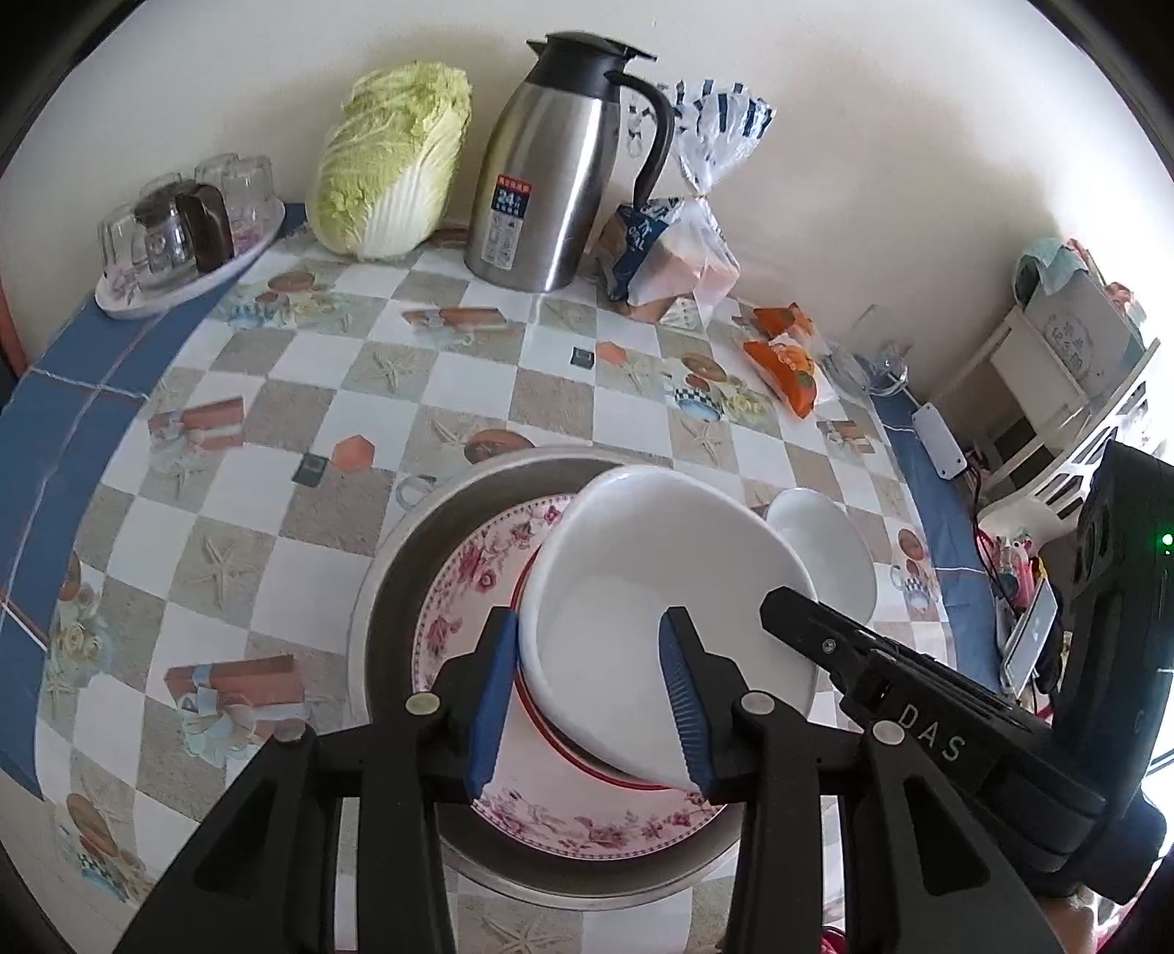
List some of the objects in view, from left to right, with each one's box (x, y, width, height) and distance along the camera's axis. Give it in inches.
- large metal basin: [348, 448, 394, 462]; 7.1 in
- pink floral plate: [412, 495, 308, 366]; 6.8 in
- plastic bread bag: [595, 79, 178, 242]; 14.7 in
- orange snack packet: [743, 339, 74, 79]; 17.1 in
- orange snack packet: [751, 302, 63, 37]; 19.9 in
- drinking glass: [869, 339, 43, 58]; 18.5 in

